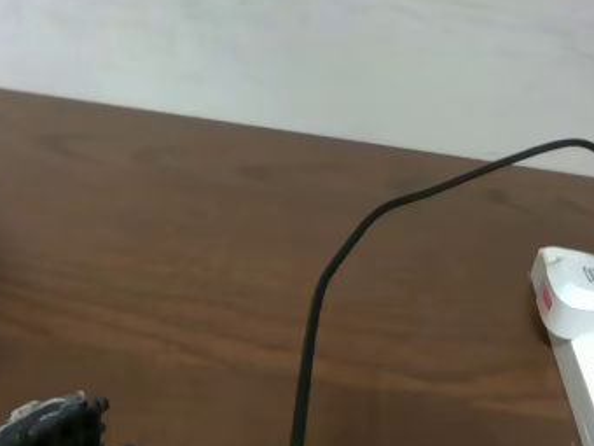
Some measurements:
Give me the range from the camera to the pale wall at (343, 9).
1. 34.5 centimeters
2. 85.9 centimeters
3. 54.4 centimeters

3. 54.4 centimeters

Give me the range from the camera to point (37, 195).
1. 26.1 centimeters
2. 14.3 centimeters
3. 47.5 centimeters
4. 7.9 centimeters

3. 47.5 centimeters

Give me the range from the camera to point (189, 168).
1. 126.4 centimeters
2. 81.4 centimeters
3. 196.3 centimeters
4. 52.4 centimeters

4. 52.4 centimeters

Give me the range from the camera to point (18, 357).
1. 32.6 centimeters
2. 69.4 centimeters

1. 32.6 centimeters

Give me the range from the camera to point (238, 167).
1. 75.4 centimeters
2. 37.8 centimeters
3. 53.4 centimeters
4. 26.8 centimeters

3. 53.4 centimeters

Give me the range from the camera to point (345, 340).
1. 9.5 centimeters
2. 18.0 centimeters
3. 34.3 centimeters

3. 34.3 centimeters

